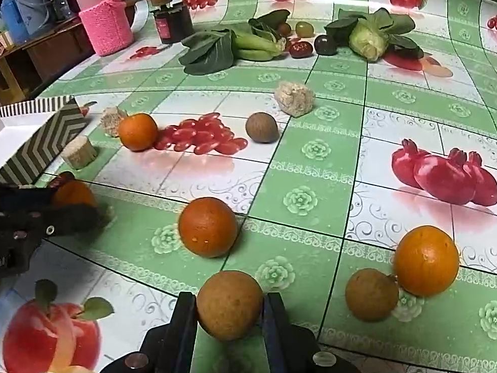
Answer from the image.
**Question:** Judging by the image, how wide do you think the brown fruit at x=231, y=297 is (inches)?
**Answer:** Around 0.9 in across.

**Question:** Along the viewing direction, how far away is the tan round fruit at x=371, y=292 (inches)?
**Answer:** The camera is 4.8 in from the tan round fruit at x=371, y=292.

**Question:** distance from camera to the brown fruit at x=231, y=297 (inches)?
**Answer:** Its depth is about 4.3 in.

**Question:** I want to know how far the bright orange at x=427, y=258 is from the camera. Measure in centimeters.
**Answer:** About 11.7 cm.

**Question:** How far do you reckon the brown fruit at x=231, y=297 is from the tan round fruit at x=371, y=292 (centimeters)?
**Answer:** approx 6.2 cm

